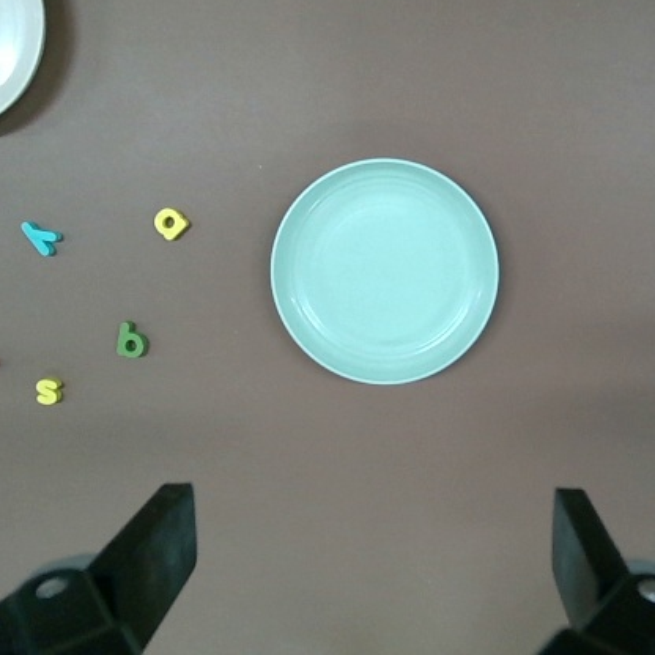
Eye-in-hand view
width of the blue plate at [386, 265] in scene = 8 in
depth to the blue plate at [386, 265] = 22 in
